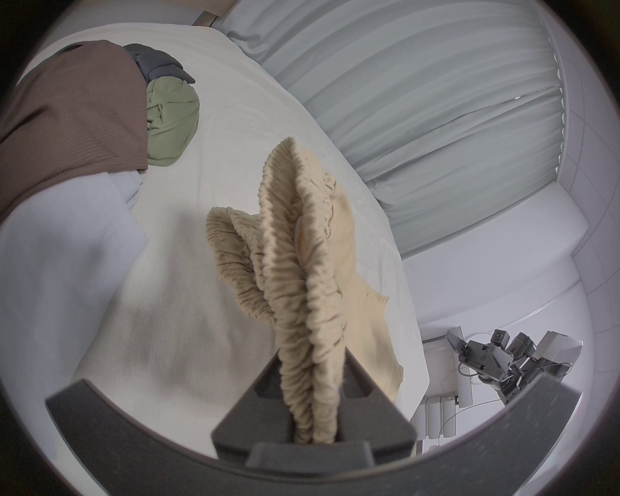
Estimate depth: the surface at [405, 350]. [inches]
20.0

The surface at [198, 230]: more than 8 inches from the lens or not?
no

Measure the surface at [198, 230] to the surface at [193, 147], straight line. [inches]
4.9

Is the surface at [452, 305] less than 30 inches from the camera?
no

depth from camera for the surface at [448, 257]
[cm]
165.3

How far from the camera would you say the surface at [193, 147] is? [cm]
17.5

